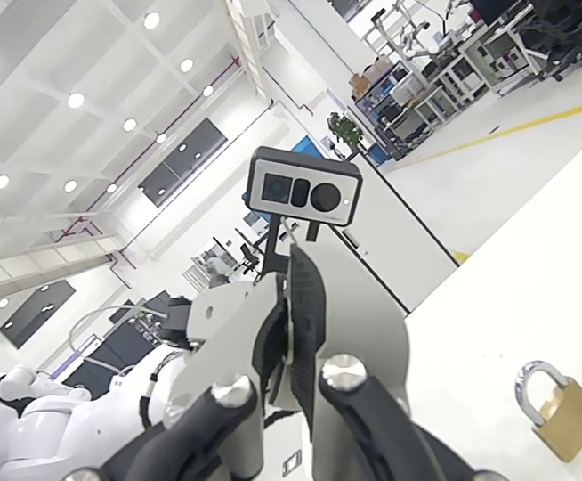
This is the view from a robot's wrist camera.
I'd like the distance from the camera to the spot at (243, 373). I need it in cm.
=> about 9.0 cm
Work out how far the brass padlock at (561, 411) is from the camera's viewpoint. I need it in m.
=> about 0.261 m
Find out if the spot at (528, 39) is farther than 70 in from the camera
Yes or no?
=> yes
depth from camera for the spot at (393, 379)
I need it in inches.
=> about 3.6 in
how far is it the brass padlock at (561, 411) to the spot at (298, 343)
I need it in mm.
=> about 240 mm
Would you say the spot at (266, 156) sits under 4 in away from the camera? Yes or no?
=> no
